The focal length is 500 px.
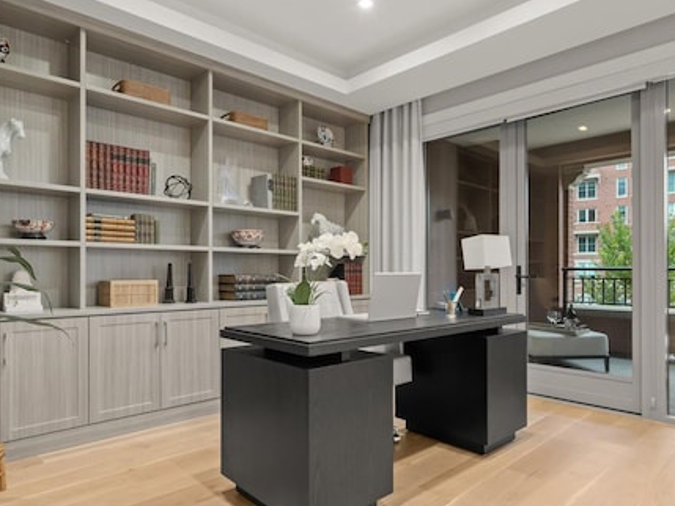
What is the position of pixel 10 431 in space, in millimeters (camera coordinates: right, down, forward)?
(-1800, 984, 2744)

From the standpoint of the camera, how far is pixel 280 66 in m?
4.02

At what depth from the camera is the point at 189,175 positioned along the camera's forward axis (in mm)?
4049

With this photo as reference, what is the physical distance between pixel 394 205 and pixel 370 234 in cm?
41

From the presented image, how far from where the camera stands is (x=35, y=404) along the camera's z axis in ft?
9.29

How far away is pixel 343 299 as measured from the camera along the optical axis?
3.35 m

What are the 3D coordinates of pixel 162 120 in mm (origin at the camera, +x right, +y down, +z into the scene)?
(-1350, -1028, 3888)

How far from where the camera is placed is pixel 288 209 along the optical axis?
4.47 meters

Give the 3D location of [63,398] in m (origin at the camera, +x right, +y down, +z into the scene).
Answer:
(-1.61, 0.86, 2.94)

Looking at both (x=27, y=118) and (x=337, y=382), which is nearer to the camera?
(x=337, y=382)

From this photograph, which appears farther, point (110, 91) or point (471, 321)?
point (110, 91)

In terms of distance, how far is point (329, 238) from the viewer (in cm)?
220

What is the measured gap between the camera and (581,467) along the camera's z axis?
260 centimetres

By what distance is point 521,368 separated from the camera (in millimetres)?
3014

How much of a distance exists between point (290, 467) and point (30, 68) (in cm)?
307

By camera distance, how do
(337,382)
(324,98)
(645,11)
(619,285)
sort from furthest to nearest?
(324,98)
(619,285)
(645,11)
(337,382)

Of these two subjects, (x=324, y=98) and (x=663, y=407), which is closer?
(x=663, y=407)

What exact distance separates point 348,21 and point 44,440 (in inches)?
134

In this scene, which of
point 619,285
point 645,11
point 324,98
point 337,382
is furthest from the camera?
point 324,98

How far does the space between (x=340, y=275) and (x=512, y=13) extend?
2.54 m

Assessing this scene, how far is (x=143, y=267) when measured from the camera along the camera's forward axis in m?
3.79

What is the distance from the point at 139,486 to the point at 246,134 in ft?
9.23

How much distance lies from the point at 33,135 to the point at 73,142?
25cm
